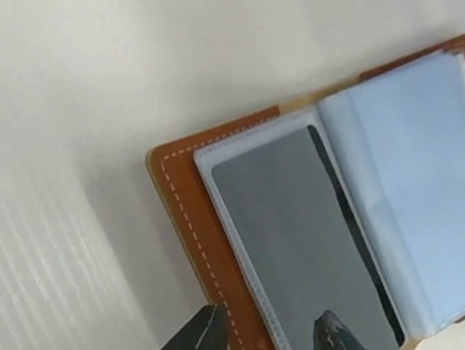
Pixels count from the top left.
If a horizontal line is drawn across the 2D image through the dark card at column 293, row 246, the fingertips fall below it.
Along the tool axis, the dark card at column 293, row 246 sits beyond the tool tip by 3.9 centimetres.
